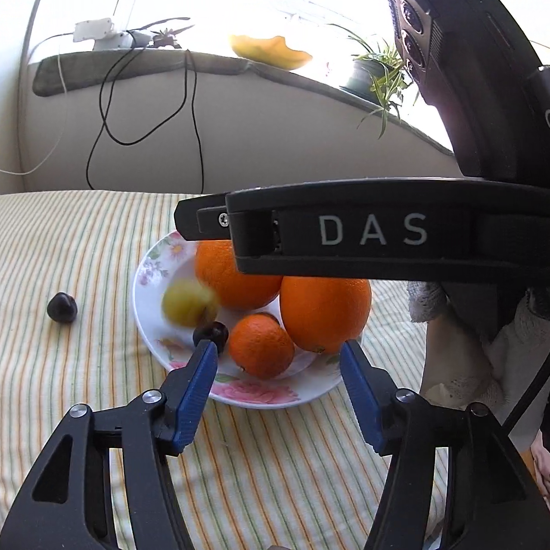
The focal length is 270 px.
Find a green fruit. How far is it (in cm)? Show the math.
Pixel: (189, 303)
Edge pixels: (186, 326), (194, 279)
Apparent span = √((194 − 186)² + (326 − 279)²) = 48 px
Physical span ≈ 3.2 cm
Depth = focal length × physical span / apparent span = 270 × 3.2 / 48 = 18.0 cm
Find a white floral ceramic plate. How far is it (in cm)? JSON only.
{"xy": [311, 376], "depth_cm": 16.6}
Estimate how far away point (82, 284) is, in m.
0.18
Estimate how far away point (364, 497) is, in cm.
12.6
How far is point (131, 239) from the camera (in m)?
0.24
